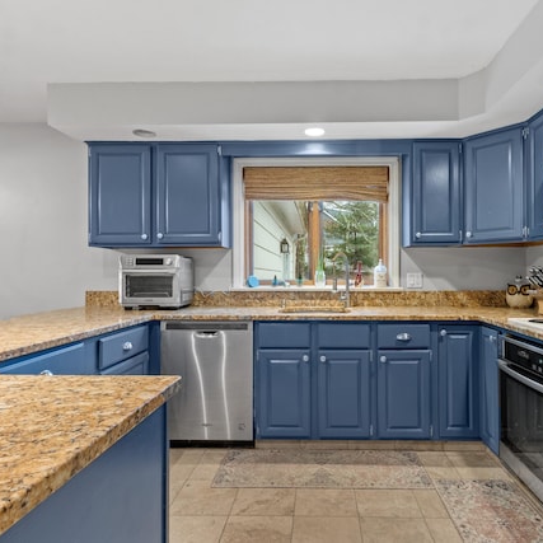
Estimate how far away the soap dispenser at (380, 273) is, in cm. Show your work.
Opposite edges: (379, 258), (380, 287)
Real span ≈ 23.4 cm
Span in pixels = √((380 - 379)² + (287 - 258)²) = 29 px
Focal length ≈ 450 px
Depth = focal length · real span / span in pixels = 450 · 23.4 / 29 = 363.1 cm
